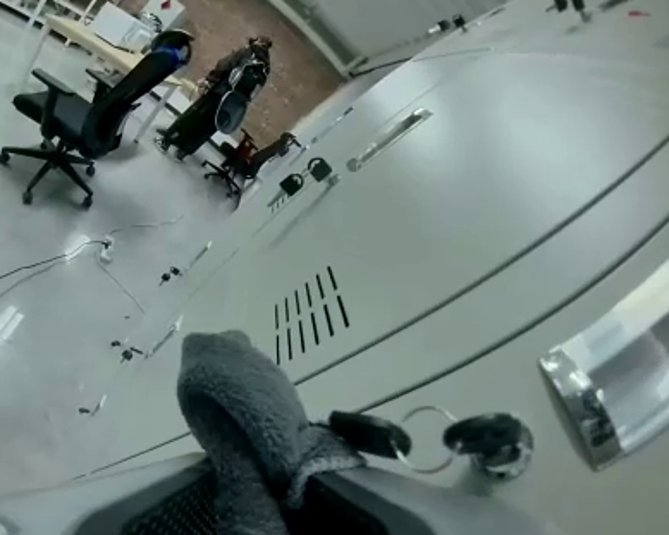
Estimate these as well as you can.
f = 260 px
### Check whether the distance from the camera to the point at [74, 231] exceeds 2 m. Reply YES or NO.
NO

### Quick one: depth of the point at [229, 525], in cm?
Depth: 5.5 cm.

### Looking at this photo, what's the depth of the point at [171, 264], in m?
The depth is 1.542 m.

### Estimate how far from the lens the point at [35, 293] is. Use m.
I'd say 0.645 m.

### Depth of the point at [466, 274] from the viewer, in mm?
Maybe 134 mm.

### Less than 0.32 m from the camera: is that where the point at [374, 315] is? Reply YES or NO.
YES

